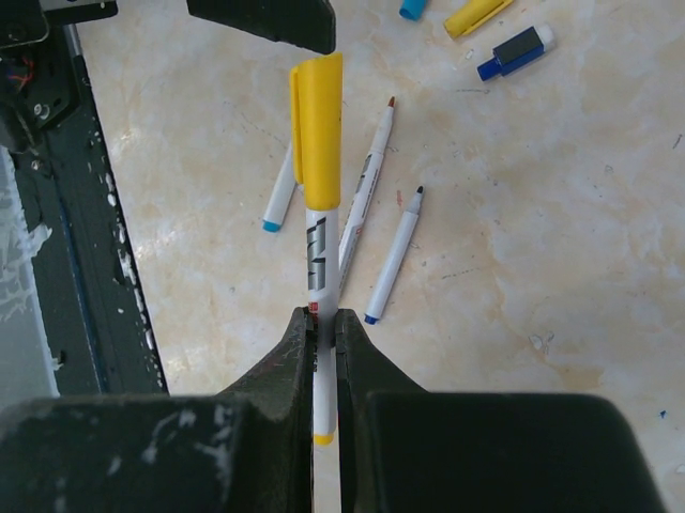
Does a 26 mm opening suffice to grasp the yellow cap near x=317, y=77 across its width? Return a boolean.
true

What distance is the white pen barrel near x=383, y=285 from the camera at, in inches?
approximately 9.9 in

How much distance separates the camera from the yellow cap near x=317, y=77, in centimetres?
approximately 10.6 cm

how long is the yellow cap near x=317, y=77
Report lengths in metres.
approximately 0.040 m

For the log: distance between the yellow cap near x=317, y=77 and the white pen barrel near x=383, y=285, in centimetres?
approximately 16.0 cm

